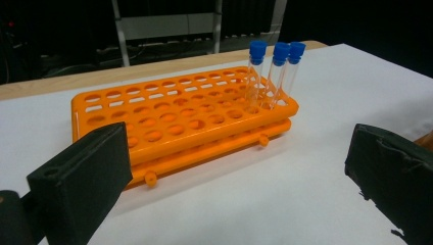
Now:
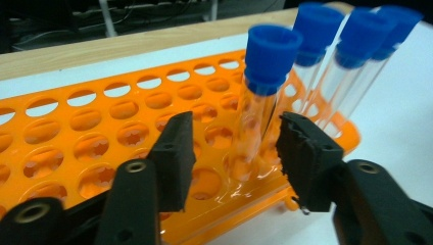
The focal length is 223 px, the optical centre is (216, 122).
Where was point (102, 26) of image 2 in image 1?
[119, 60]
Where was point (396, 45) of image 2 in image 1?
[300, 56]
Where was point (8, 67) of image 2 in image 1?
[85, 81]
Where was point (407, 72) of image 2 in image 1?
[352, 85]
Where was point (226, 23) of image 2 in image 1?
[228, 55]
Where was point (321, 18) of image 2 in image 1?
[260, 45]
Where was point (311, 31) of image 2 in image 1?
[257, 49]
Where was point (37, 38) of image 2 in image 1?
[62, 71]
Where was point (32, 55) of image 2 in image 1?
[97, 74]
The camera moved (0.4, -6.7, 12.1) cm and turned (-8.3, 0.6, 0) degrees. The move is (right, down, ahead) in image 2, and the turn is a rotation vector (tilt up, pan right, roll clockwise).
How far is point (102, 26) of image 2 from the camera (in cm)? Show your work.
In image 1: (119, 60)
Lens distortion: small
Corrected for the turn = (119, 60) rotated by (8.3, -0.6, 0) degrees = (111, 23)
Parallax in x = 111 - 102 = 9 px, too small to triangulate
Depth by eye ≈ 165.2 cm
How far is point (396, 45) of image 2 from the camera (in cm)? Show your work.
In image 1: (300, 56)
Lens distortion: small
Corrected for the turn = (300, 56) rotated by (8.3, -0.6, 0) degrees = (302, 19)
Parallax in x = 302 - 396 = -94 px
Pixels from centre = 302 - 216 = 86 px
Depth = (focal length * move right - pixels from centre * move ahead) / parallax = (223 * 0.4 - 86 * 12.1) / (-94) = (89.2 - 1040.6) / (-94) = -951.4 / (-94) = 10.1 cm
